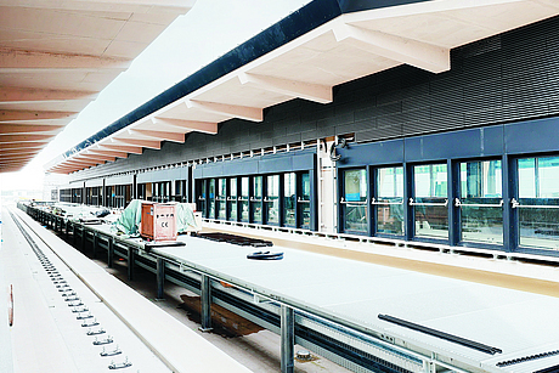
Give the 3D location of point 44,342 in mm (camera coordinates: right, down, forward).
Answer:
(-1087, 719, 2002)

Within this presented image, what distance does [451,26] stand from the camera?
704 cm

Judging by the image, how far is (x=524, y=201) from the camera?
23.1 ft

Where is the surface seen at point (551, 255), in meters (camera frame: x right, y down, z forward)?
(3.73, 0.96, 6.67)

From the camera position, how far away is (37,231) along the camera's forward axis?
1087 centimetres

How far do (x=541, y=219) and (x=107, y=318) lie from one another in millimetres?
6449

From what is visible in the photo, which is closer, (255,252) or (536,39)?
(255,252)

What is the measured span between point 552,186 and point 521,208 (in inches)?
20.0

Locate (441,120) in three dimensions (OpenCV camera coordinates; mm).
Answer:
(2810, -1152, 8225)

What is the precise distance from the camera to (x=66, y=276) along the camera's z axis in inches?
156

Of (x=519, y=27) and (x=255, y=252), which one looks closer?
(x=255, y=252)

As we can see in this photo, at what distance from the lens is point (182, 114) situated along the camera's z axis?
13.8m

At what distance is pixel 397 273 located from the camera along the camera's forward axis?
166 inches

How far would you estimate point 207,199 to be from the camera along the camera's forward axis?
1682 cm

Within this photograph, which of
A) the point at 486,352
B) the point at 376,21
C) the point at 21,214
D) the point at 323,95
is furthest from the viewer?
the point at 21,214

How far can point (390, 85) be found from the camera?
30.3ft

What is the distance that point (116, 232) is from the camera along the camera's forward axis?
26.1ft

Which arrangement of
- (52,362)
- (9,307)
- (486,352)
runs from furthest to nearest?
1. (9,307)
2. (486,352)
3. (52,362)

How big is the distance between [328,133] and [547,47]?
476cm

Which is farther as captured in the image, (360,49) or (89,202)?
(89,202)

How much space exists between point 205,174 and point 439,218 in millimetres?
9805

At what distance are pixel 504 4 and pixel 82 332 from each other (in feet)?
21.3

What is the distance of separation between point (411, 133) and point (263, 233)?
4.46 meters
